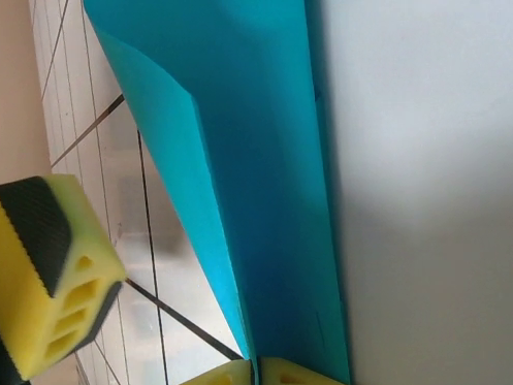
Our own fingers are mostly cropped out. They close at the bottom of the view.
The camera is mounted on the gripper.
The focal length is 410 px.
> Is the gap between the fingertips and the teal paper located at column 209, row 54 smaller than 130 millimetres?
Yes.
